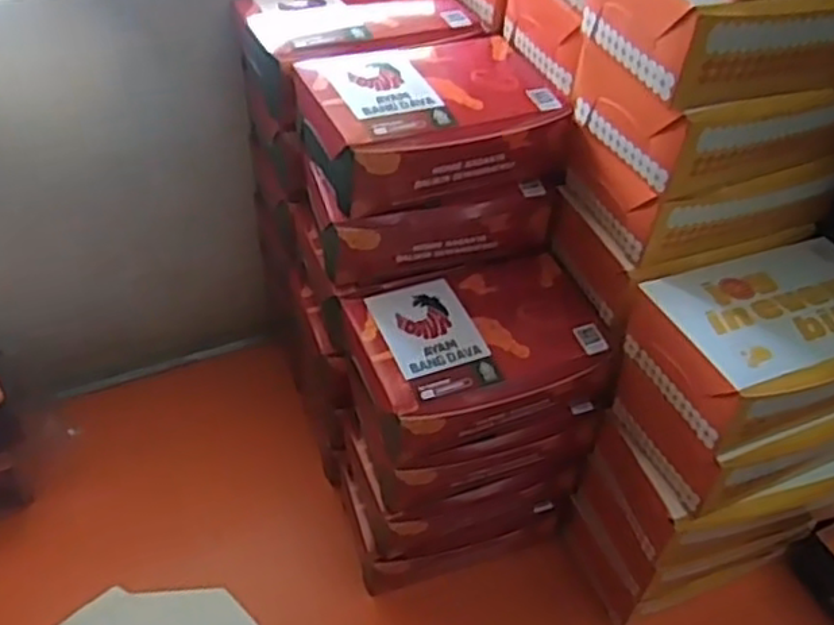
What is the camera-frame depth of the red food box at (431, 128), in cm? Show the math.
Edge pixels: (302, 142), (570, 107)
Actual size parallel to the image plane: about 20.1 cm
Size in pixels = sqrt((570 - 302)^2 + (142 - 107)^2) = 270 px
Focal length: about 820 px
Depth = focal length * actual size / size in pixels = 820 * 20.1 / 270 = 61.0 cm
